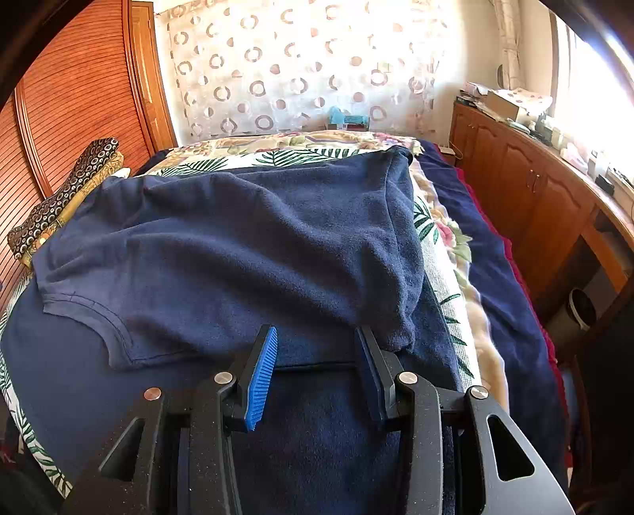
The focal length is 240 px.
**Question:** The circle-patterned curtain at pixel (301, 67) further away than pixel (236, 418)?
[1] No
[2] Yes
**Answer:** [2] Yes

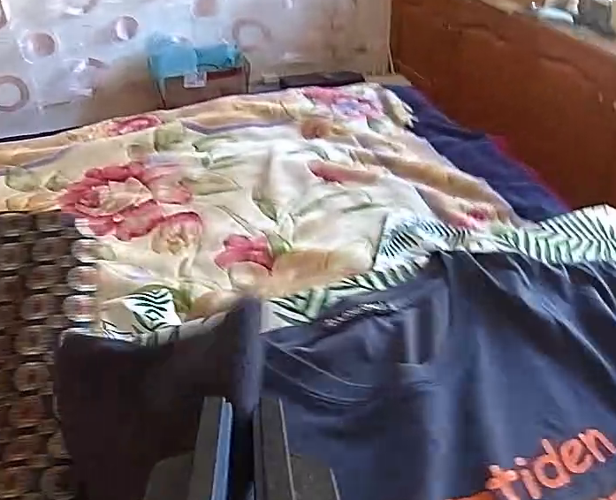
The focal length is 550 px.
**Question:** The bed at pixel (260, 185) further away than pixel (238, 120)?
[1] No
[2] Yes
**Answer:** [1] No

